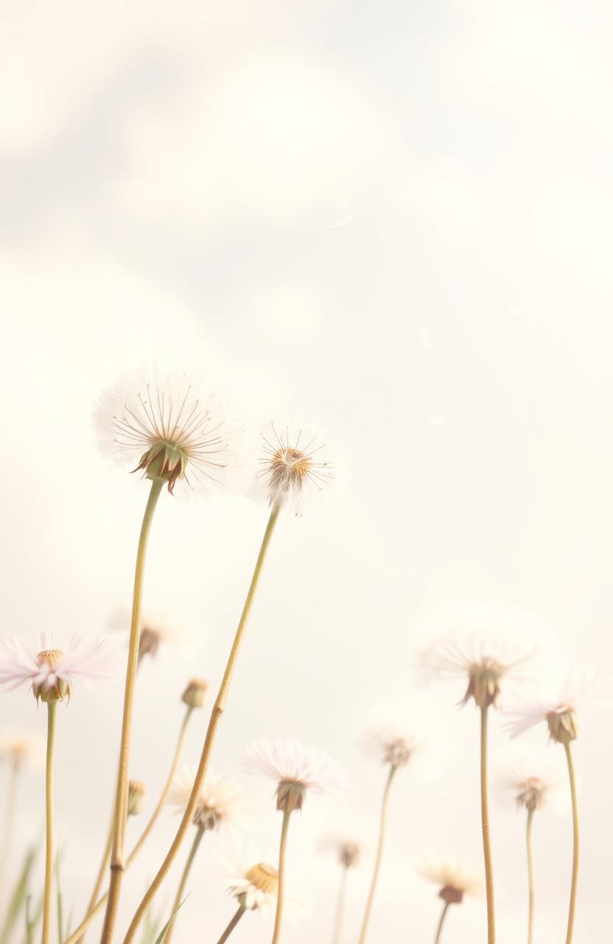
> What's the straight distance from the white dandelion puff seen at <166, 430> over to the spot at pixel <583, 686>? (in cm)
17.0 cm
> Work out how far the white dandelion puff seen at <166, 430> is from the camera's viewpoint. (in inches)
13.1 in
